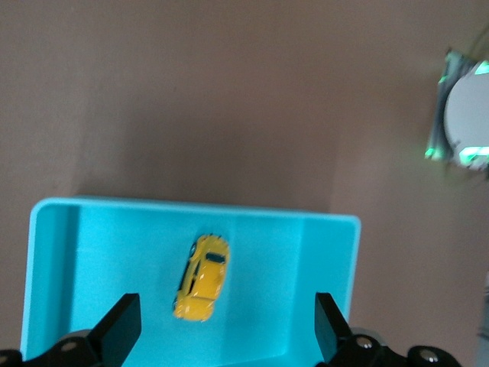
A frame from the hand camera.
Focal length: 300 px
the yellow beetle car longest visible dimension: 10 centimeters
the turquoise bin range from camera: 33 centimeters
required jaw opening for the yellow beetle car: 5 centimeters
